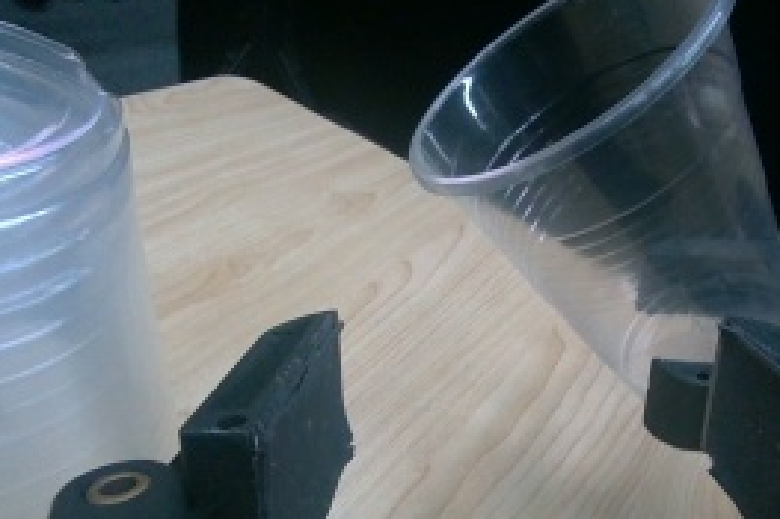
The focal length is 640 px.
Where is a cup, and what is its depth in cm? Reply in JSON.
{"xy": [585, 137], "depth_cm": 10.6}
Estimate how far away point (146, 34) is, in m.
1.97
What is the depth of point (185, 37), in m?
1.38
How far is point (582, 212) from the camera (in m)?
0.12
